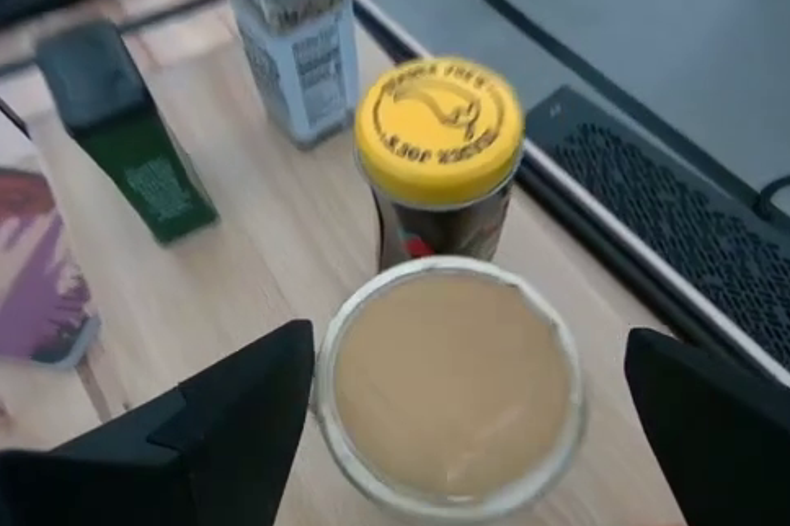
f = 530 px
Relative to the gripper's fingertips, the yellow-lidded jar at (438,129) is positioned 0.007 m to the left, 0.037 m up and 0.052 m forward.
